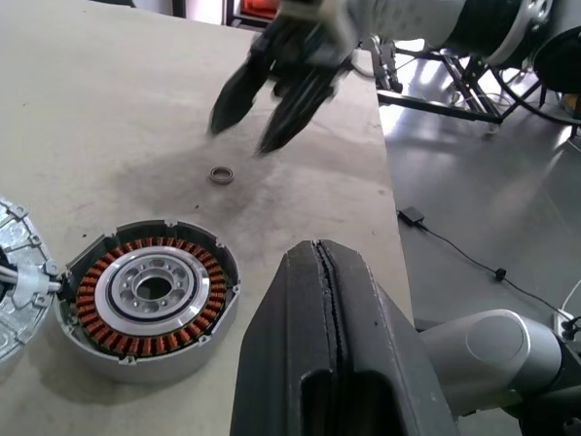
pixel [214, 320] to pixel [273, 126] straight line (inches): 6.2
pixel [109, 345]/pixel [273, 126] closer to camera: pixel [109, 345]
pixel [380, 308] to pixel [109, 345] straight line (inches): 4.4
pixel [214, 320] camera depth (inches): 6.1
